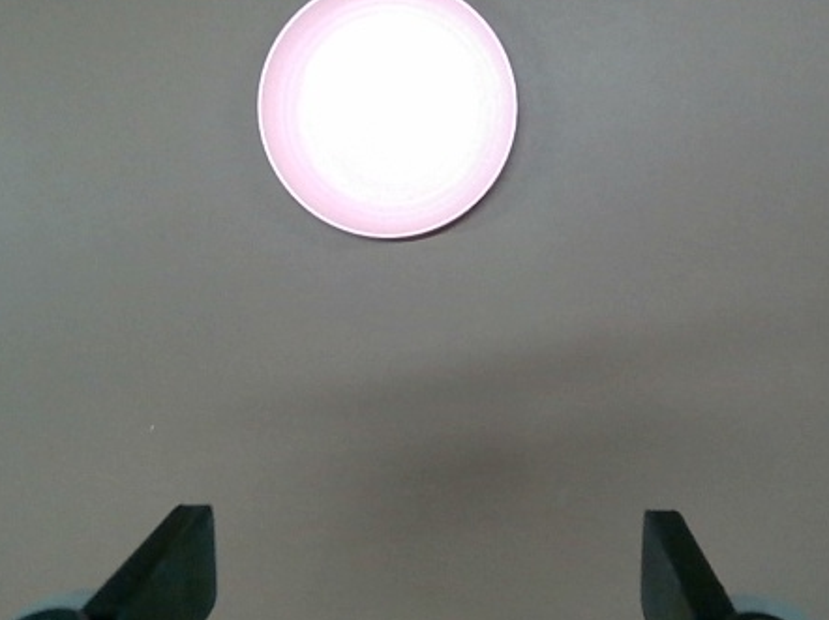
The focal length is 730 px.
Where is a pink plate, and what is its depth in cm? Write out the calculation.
Position in the image: (387, 105)
Edge pixels: (257, 107), (516, 107)
Apparent span = 516 − 257 = 259 px
True span ≈ 19.7 cm
Distance = focal length × true span ÷ apparent span = 730 × 19.7 ÷ 259 = 55.5 cm
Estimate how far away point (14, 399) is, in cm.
59.6
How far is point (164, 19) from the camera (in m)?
0.575
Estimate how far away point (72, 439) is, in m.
0.597
